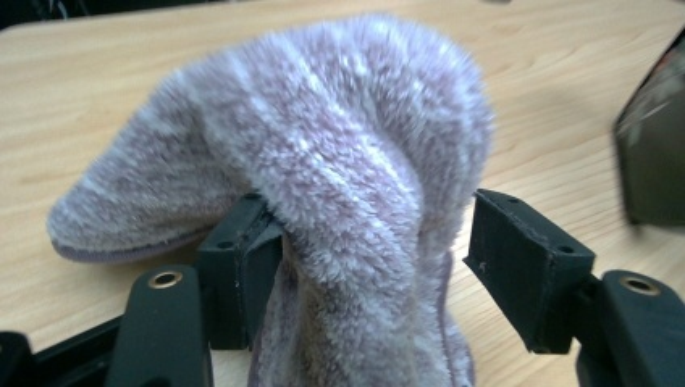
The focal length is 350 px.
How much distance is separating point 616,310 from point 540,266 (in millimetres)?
16

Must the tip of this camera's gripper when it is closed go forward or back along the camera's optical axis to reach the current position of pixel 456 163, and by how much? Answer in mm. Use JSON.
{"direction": "back", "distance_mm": 26}

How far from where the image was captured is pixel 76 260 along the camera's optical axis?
140 millimetres

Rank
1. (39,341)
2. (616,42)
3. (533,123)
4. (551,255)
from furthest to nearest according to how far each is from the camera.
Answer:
(616,42), (533,123), (39,341), (551,255)

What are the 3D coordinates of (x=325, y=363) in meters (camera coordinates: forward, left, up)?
(0.080, 0.004, -0.039)

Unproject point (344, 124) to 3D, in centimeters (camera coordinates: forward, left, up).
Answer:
(8.2, 0.0, 1.6)

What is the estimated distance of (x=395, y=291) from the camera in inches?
2.99

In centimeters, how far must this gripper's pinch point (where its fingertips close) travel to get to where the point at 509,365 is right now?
10.0

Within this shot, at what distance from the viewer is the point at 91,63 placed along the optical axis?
0.298 m

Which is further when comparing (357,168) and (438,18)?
(438,18)

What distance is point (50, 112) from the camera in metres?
0.251

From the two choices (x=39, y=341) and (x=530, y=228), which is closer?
(x=530, y=228)

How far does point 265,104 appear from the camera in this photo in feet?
0.272

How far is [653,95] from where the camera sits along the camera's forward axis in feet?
0.750

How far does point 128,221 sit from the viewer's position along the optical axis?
0.124m

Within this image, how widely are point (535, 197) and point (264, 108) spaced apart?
0.647ft

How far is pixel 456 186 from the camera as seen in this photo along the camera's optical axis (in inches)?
3.53

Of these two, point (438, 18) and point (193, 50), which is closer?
point (193, 50)

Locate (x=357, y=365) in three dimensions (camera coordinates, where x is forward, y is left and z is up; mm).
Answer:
(77, -3, -38)

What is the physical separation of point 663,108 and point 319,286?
0.835 feet

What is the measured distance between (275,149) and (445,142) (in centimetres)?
4.1

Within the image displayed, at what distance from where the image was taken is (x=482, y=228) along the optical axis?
0.308ft

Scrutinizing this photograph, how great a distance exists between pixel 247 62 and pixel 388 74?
3.4 centimetres

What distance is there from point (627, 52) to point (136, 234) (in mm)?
478

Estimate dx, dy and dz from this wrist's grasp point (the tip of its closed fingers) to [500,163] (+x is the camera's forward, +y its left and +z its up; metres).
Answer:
(0.126, -0.098, 0.028)

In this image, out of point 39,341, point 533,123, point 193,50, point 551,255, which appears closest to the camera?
point 551,255

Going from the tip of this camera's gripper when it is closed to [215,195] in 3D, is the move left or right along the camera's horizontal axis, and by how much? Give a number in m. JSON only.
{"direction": "left", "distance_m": 0.051}
